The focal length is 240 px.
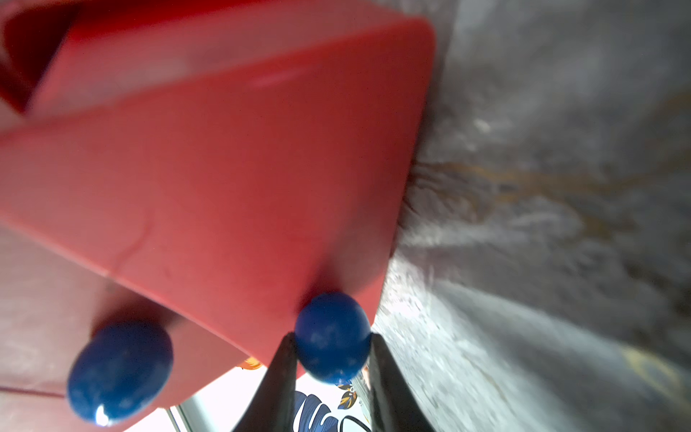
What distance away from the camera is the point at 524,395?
0.069m

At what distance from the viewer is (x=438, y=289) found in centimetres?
8.8

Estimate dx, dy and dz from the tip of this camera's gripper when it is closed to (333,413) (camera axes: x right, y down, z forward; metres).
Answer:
(-0.005, 0.446, 0.540)

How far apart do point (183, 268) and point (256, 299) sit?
0.029 meters

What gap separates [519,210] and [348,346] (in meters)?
0.066

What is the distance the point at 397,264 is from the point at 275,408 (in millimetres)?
71

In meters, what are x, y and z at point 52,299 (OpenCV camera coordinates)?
(-0.080, 0.023, 0.068)

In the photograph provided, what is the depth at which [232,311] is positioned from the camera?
0.274 ft

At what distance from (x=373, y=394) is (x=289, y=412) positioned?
0.121ft

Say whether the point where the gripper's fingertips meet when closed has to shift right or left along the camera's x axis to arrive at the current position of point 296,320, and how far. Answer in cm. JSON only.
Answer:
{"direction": "left", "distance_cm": 1.7}

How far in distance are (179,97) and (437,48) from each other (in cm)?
5.1

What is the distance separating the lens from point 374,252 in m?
0.097

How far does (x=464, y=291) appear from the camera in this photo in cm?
7.5

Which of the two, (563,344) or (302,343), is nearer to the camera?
(563,344)

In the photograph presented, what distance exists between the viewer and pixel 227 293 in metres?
0.076

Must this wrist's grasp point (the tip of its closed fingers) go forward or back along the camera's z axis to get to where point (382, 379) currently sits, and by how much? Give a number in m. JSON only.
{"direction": "back", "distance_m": 0.022}

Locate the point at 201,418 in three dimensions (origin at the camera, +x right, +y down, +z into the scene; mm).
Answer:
(-305, 444, 554)

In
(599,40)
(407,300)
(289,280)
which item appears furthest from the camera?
(407,300)

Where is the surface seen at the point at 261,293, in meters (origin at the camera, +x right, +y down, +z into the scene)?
(-0.025, 0.026, 0.083)

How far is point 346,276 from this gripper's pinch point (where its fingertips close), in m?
0.026

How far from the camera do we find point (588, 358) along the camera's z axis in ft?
0.157

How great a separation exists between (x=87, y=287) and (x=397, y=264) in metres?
0.107

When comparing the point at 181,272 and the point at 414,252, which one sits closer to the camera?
the point at 181,272

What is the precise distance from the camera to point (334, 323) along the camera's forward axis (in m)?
0.087

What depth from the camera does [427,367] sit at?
127 mm

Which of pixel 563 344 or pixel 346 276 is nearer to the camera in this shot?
pixel 563 344

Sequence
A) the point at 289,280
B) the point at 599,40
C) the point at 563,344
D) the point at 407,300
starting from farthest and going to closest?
the point at 407,300 → the point at 289,280 → the point at 563,344 → the point at 599,40
